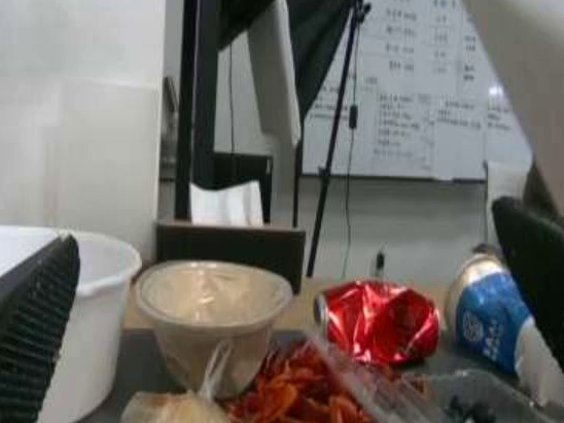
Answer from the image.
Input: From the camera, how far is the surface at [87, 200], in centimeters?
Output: 72.8 cm.
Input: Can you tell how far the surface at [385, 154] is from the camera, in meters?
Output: 2.833 m.
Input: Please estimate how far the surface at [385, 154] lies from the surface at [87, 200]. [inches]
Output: 90.0 in.
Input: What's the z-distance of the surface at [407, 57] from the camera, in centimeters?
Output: 279.1 cm.
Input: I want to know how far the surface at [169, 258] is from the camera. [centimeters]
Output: 70.0 cm.
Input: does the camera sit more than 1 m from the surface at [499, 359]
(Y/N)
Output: N.
